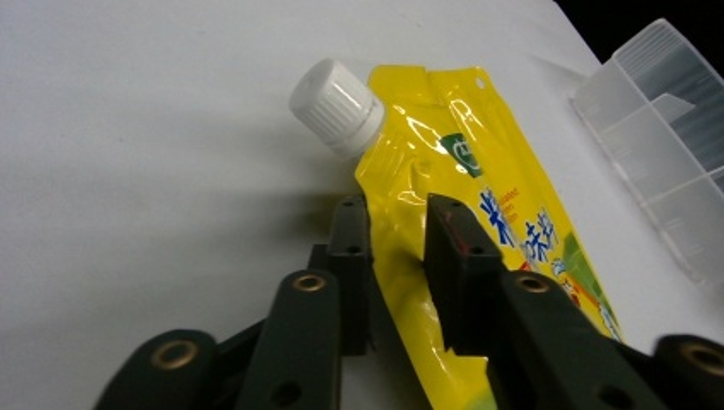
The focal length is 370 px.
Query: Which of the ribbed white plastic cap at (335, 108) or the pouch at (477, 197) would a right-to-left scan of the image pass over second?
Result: the ribbed white plastic cap
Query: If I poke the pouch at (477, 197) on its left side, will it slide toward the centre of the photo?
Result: no
